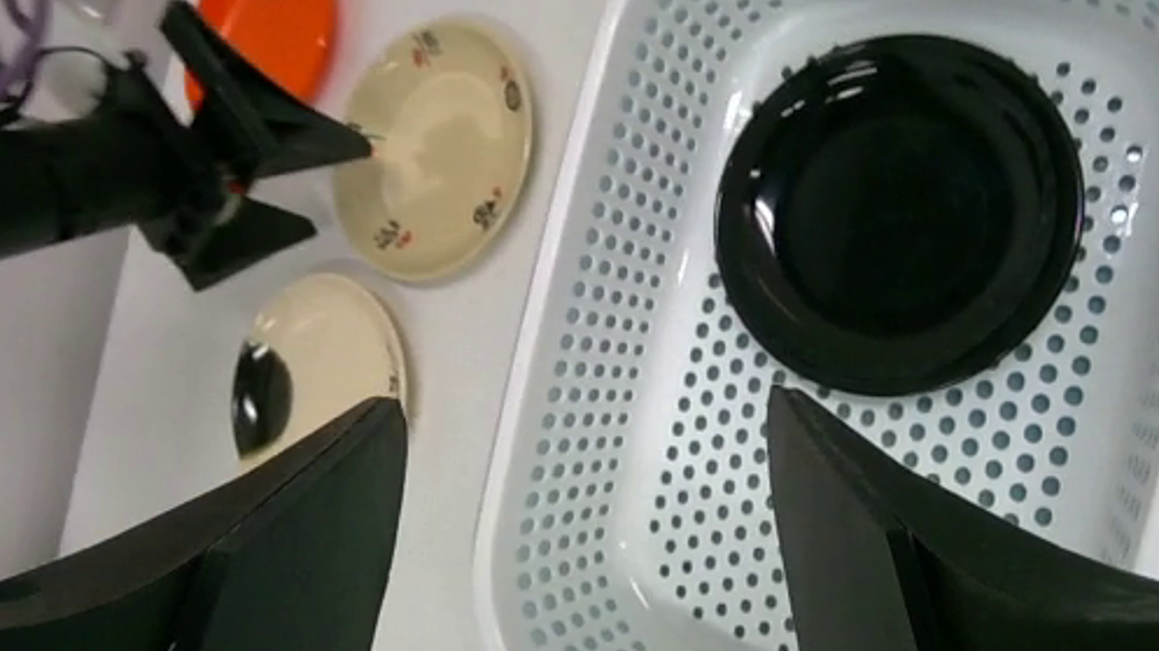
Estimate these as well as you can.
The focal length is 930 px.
The orange plate at pixel 269,1 is the destination. Which way should the cream plate at pixel 444,99 be pushed: left or right?
Left.

If the robot picked up the black plate at pixel 901,199, would it need to carry it left or right to reach the cream plate at pixel 444,99?
Left.

Is the black plate at pixel 901,199 thinner than 8 cm across? Yes or no?
No.

Seen from the camera, does the black plate at pixel 901,199 appear closer or farther than the orange plate at pixel 269,1?
Closer.

Down or up in the picture: which way must the black plate at pixel 901,199 go to end up at the orange plate at pixel 269,1?
Up.

